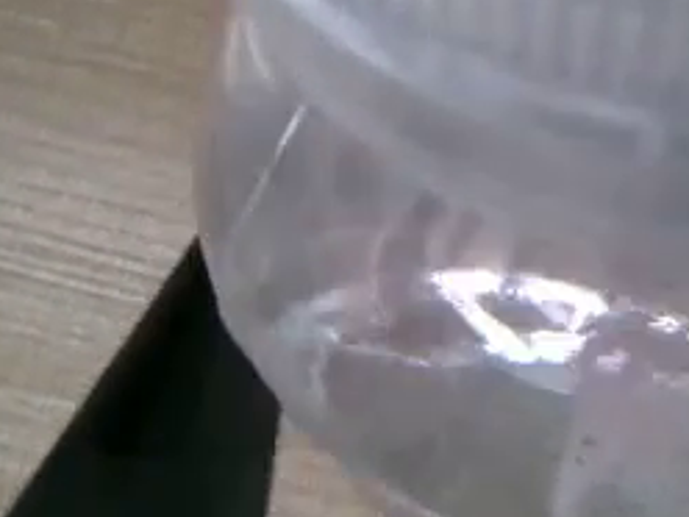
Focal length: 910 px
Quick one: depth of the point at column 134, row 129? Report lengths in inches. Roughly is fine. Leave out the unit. 10
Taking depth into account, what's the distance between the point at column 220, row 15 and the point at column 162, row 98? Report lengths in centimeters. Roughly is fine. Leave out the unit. 3
